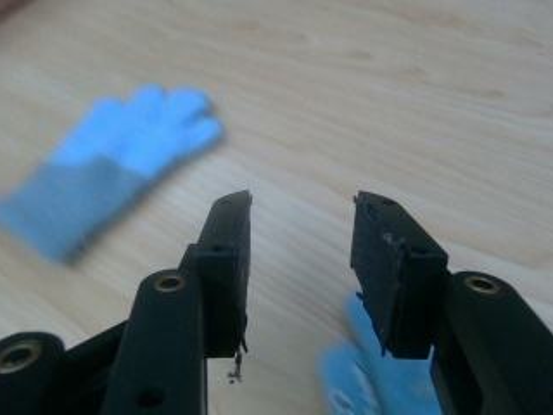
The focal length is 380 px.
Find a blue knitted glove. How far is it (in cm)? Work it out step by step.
Location: (132, 139)
Edge pixels: (15, 236), (195, 90)
Apparent size = sqrt((195 - 15)^2 + (236 - 90)^2) = 232 px
Physical size ≈ 13.0 cm
Depth = focal length * physical size / apparent size = 380 * 13.0 / 232 = 21.3 cm
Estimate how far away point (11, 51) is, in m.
0.292
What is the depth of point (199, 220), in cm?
19.8
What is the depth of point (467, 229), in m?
0.184
